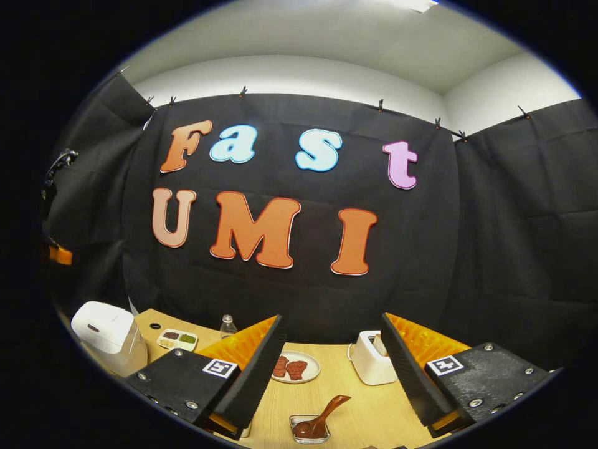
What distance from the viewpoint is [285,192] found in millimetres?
831

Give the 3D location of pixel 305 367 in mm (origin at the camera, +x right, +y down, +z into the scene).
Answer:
(-4, 561, 527)

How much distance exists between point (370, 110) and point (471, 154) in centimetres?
68.8

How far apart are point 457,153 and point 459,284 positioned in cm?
91.8

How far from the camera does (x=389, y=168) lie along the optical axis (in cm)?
83.7

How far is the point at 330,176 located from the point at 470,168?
0.857 metres

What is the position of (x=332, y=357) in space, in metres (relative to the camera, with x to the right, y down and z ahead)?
(0.104, 0.585, 0.606)

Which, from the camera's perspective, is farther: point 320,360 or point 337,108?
point 337,108

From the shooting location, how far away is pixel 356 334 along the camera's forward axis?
30.69 inches

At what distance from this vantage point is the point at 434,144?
34.16 inches

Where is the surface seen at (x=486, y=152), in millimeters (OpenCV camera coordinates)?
(1037, -491, 677)

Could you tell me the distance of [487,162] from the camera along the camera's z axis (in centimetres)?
67.6

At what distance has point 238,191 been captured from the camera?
2.751 feet

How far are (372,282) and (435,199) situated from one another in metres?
0.576

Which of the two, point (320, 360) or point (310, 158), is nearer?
point (320, 360)

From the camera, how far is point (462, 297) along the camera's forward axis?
2.246 ft

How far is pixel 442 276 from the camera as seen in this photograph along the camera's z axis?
79.7 cm

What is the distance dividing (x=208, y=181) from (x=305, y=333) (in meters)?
0.906

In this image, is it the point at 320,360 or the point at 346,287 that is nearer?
the point at 320,360

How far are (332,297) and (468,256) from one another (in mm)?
734

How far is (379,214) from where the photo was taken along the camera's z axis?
32.20 inches
